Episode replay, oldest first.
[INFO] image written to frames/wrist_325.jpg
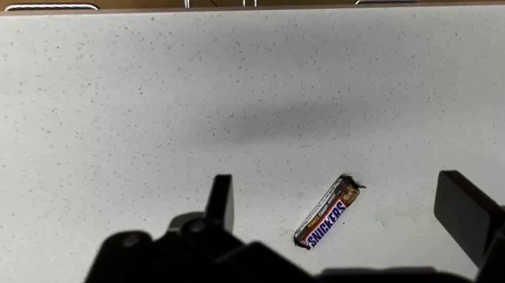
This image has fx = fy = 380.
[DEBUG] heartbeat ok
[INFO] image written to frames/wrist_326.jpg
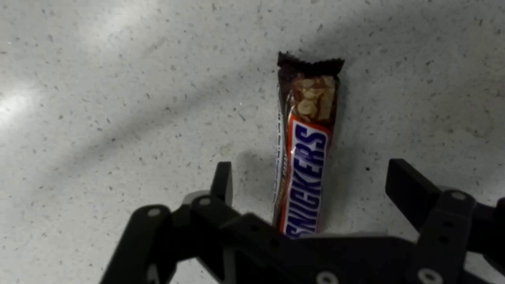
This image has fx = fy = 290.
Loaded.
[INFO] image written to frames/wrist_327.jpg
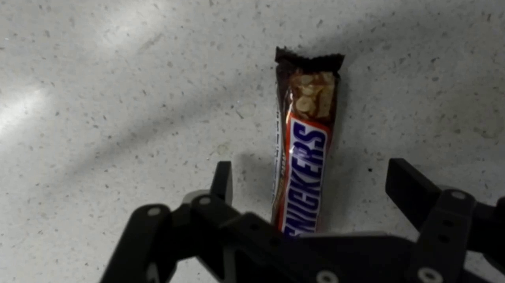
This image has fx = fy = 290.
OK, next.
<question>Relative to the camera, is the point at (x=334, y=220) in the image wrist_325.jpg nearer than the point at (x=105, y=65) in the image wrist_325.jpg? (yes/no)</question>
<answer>No.</answer>
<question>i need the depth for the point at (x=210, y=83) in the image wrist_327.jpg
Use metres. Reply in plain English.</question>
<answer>Maybe 0.163 metres.</answer>
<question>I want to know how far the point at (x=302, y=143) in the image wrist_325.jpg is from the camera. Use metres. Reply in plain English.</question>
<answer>0.463 metres, roughly.</answer>
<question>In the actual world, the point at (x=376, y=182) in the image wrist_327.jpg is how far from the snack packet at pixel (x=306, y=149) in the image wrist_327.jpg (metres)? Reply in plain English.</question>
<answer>Approximately 0.061 metres.</answer>
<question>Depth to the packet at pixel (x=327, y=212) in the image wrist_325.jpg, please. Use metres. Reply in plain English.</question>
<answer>It's about 0.492 metres away.</answer>
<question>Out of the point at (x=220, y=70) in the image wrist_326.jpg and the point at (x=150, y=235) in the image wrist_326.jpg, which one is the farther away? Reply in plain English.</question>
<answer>Probably the point at (x=220, y=70) in the image wrist_326.jpg.</answer>
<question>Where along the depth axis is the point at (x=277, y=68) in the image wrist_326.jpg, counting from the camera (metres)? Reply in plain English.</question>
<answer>It's roughly 0.163 metres from the lens.</answer>
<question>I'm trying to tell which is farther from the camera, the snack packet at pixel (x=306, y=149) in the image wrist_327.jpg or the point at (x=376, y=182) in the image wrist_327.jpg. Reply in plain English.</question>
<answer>The point at (x=376, y=182) in the image wrist_327.jpg.</answer>
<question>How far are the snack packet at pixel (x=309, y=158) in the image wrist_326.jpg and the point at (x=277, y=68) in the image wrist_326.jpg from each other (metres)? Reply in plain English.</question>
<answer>Estimated: 0.054 metres.</answer>
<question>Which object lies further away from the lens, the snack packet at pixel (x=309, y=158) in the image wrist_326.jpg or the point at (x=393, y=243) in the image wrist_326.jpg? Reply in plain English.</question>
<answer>Looks like the snack packet at pixel (x=309, y=158) in the image wrist_326.jpg.</answer>
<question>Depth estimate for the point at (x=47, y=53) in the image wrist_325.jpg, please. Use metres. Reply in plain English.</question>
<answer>0.363 metres.</answer>
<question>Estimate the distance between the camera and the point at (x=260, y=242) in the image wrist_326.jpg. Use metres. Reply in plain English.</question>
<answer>Around 0.083 metres.</answer>
